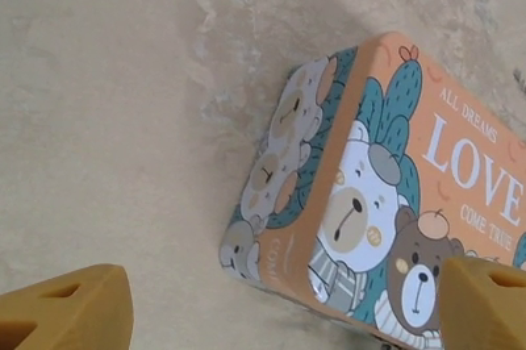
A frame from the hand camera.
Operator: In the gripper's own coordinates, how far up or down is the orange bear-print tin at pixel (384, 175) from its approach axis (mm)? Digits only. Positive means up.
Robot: -57
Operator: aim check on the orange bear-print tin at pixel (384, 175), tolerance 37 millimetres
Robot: no
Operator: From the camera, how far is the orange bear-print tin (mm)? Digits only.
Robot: 225
